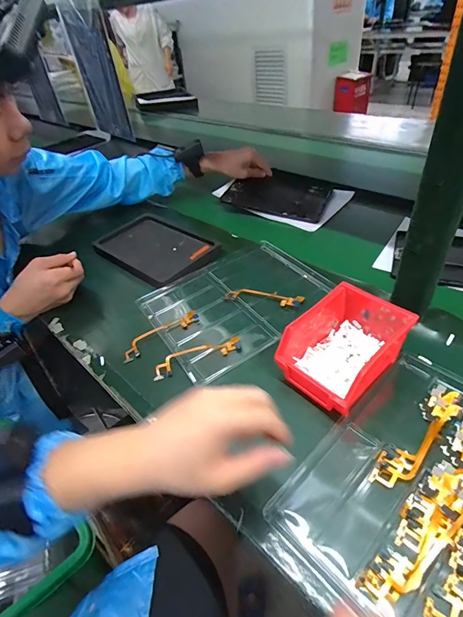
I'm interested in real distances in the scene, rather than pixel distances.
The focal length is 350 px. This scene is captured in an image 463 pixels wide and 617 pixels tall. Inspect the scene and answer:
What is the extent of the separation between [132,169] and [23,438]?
0.754m

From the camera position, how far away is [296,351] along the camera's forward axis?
0.451m

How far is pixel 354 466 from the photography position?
0.361 meters

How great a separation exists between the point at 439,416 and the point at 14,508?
421 millimetres

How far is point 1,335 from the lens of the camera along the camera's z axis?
60.4cm

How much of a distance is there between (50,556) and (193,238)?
592 millimetres

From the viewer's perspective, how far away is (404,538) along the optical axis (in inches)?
12.16

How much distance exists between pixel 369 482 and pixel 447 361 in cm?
20.0

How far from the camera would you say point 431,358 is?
452mm

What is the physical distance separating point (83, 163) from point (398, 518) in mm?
876

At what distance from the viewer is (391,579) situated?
0.286 meters

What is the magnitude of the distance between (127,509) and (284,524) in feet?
3.000

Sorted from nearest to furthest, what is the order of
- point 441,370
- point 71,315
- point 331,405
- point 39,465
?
point 39,465 → point 331,405 → point 441,370 → point 71,315

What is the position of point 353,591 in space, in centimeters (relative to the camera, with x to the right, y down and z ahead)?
(9.9, 23.2, 28.6)

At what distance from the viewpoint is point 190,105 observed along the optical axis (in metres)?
2.045

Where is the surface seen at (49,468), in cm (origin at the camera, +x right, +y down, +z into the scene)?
(-14.9, 13.1, 28.7)

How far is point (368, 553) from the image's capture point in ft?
0.997

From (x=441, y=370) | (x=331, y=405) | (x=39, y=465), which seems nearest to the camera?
(x=39, y=465)

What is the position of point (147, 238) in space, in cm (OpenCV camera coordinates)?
(-18.5, -15.4, 77.4)

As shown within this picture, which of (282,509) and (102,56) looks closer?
(282,509)

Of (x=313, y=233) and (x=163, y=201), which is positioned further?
(x=163, y=201)

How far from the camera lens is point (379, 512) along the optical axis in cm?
32.7

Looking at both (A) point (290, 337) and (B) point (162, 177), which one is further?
(B) point (162, 177)
